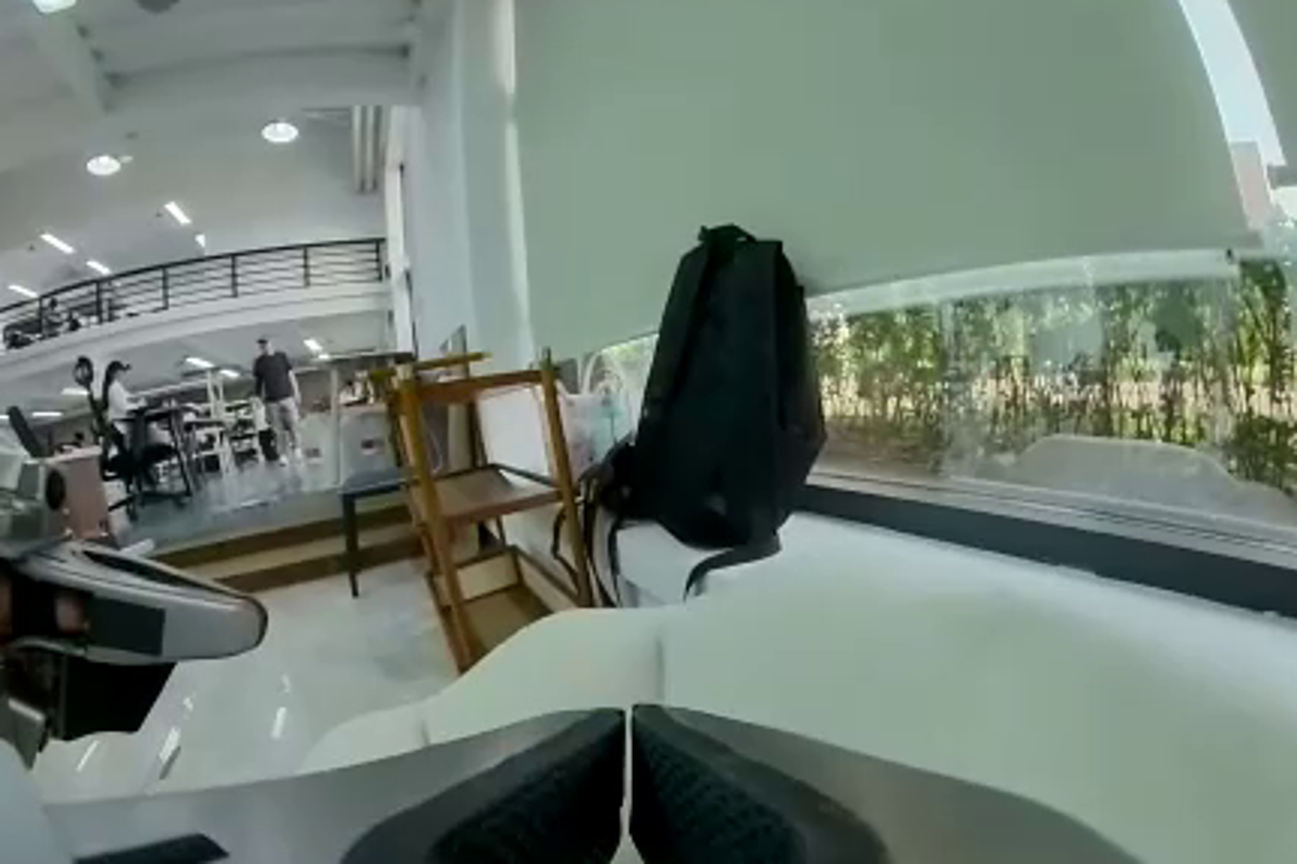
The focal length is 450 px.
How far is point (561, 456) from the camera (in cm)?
76.4
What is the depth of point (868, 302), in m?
0.602
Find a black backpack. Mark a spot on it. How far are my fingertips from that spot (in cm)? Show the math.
Where the fingertips would meet: at (611, 691), depth ≈ 10.7 cm
Black backpack: at (729, 428), depth ≈ 61.1 cm
Ahead = object depth - fingertip depth = 61.1 - 10.7 = 50.4 cm
Right of the fingertips ≈ 13.1 cm
Down from the fingertips ≈ -12.1 cm
Total distance = √(ahead² + right² + down²) = √(50.4² + 13.1² + (-12.1)²) = 53.5 cm
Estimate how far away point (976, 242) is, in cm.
40.7
